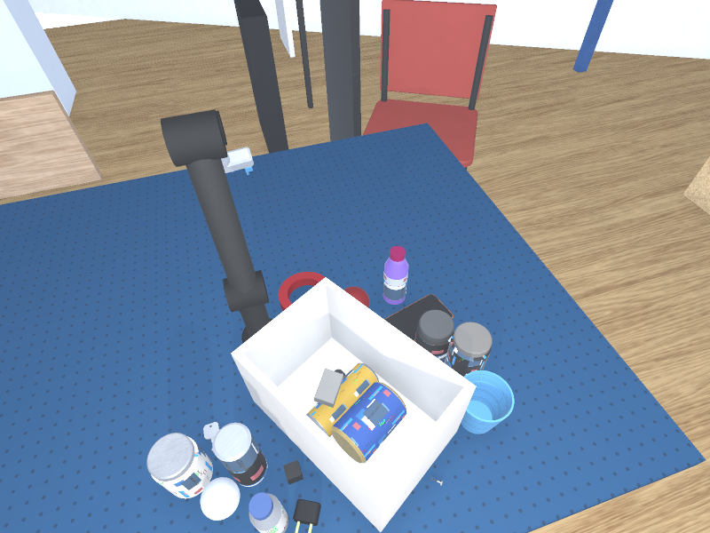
How far is the charger at (306, 513) away from pixel (683, 481)? Answer in a sentence.
The actual distance between the charger at (306, 513) and pixel (683, 481) is close to 1246 mm.
What's the depth of the charger at (306, 513) in this frame? Answer in a sentence.
In this image, the depth of the charger at (306, 513) is roughly 615 mm.
depth of the jar at (469, 348)
Answer in a sentence.
In this image, the depth of the jar at (469, 348) is roughly 663 mm.
Tell me the distance from the viewpoint to the block at (328, 387). Answer in a sentence.
From the look of it, the block at (328, 387) is 684 mm from the camera.
Pixel (683, 481) — depth? Answer in a sentence.
Relative to the camera, pixel (683, 481) sits at a depth of 1242 mm.
